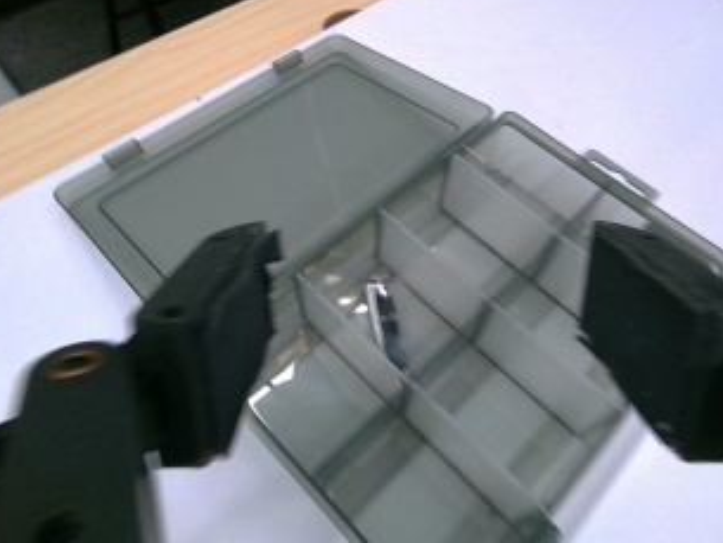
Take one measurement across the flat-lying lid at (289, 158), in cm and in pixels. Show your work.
Actual size ≈ 19.9 cm
Opposite edges: (110, 258), (430, 81)
Size in pixels = sqrt((430 - 110)^2 + (258 - 81)^2) = 366 px
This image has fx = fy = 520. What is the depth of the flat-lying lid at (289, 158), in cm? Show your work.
Distance = focal length * actual size / size in pixels = 520 * 19.9 / 366 = 28.3 cm
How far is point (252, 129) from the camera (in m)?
0.299
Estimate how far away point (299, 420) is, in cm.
21.8
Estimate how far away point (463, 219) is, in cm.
27.3
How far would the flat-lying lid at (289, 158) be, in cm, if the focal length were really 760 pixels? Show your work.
Distance = focal length * actual size / size in pixels = 760 * 19.9 / 366 = 41.3 cm
